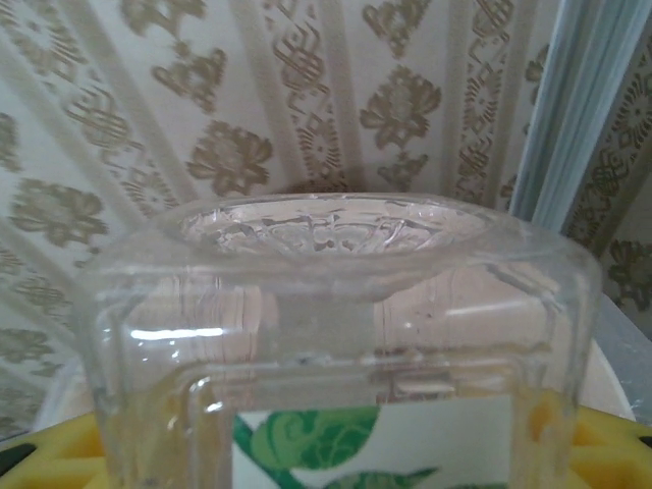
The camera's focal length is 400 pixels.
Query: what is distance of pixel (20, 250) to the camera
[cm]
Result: 32.3cm
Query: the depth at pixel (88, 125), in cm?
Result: 26.5cm
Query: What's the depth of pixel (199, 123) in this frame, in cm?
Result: 28.4cm
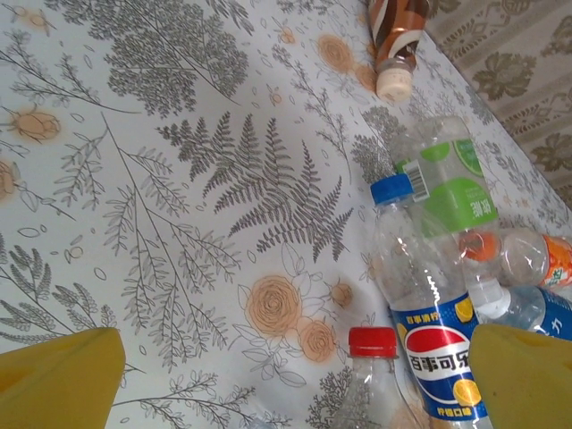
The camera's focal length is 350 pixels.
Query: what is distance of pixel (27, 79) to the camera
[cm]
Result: 19.3cm
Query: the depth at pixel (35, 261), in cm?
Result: 17.4cm
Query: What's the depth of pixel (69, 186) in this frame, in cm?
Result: 19.0cm
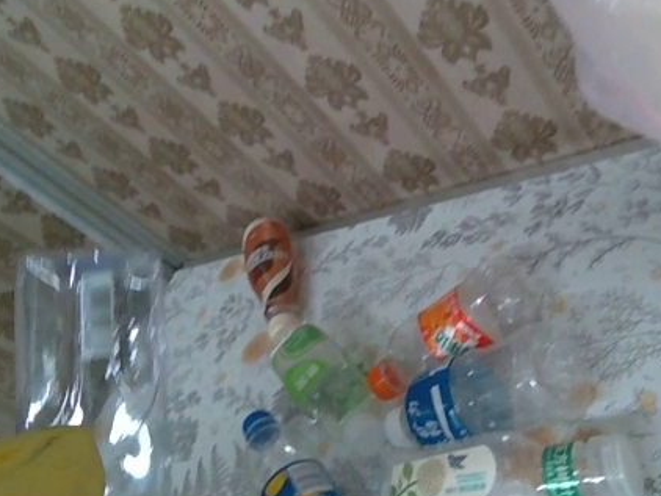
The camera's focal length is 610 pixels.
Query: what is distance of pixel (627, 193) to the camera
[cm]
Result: 48.7cm
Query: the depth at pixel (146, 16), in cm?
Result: 61.3cm
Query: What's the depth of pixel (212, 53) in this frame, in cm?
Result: 62.6cm
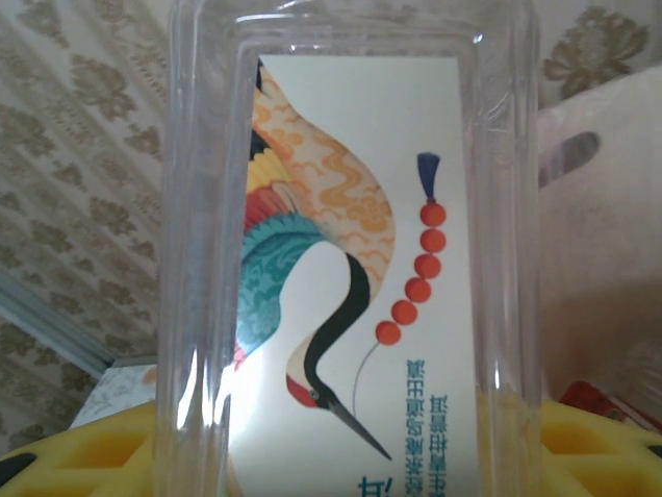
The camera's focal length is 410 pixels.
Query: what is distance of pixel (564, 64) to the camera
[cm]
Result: 31.2cm
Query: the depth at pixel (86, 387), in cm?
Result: 84.5cm
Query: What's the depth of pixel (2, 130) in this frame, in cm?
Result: 47.7cm
